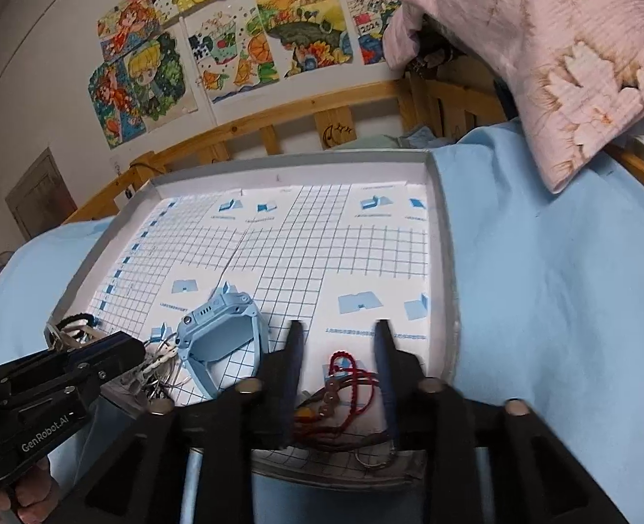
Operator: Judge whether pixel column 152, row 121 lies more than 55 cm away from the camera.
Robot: Yes
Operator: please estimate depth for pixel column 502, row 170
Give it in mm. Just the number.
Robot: 195
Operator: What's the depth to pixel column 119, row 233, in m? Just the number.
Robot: 0.304
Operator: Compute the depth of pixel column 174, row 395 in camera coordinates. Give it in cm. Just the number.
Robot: 16.7
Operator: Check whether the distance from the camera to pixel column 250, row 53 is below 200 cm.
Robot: Yes
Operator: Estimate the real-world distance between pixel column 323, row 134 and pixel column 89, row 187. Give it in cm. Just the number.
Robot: 120.6
